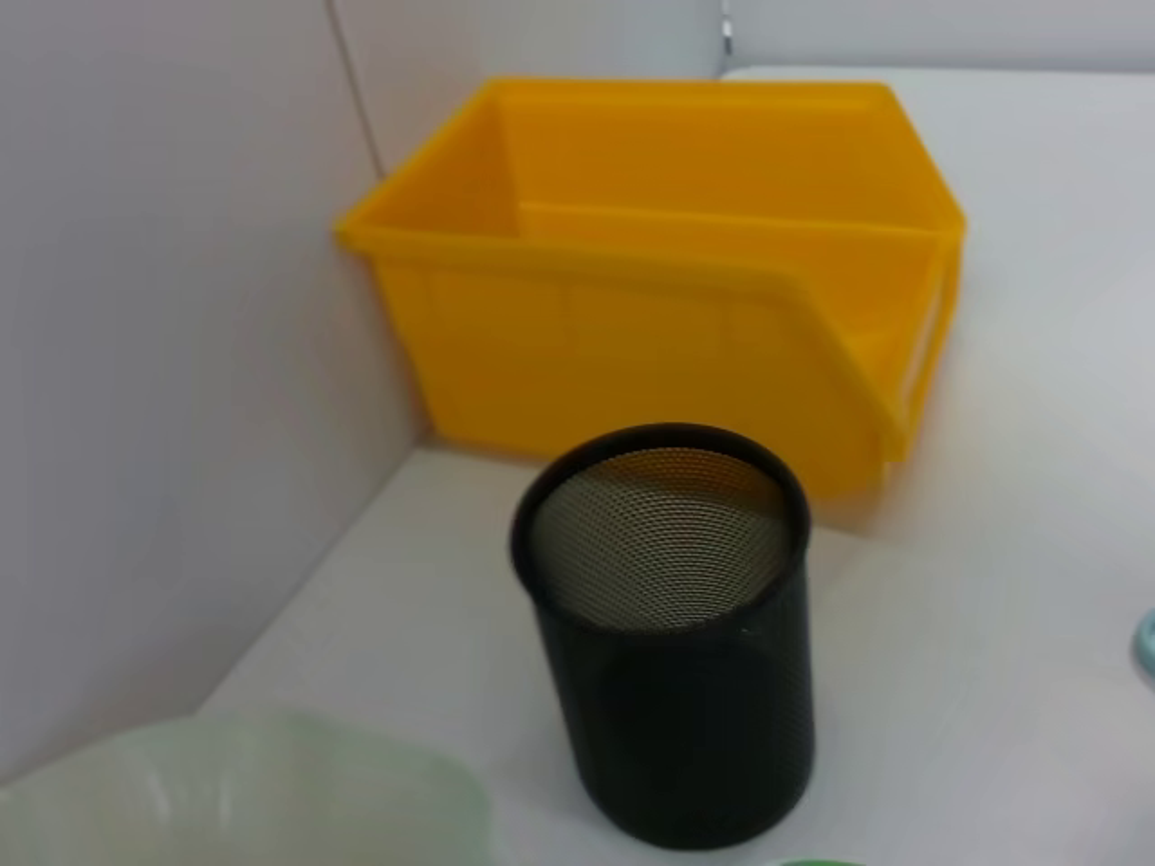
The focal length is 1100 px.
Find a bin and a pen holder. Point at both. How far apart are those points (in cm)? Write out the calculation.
Bin: pixel (666, 271), depth ≈ 37.7 cm
Pen holder: pixel (666, 666), depth ≈ 28.0 cm
Offset in the image plane ≈ 11.6 cm
Depth offset = 37.7 - 28.0 = 9.7 cm
Total distance = sqrt(offset in the image plane^2 + depth offset^2) = sqrt(11.6^2 + 9.7^2) = 15.1 cm
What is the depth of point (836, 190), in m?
0.47
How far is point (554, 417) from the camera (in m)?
0.46
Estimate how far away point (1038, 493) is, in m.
0.43
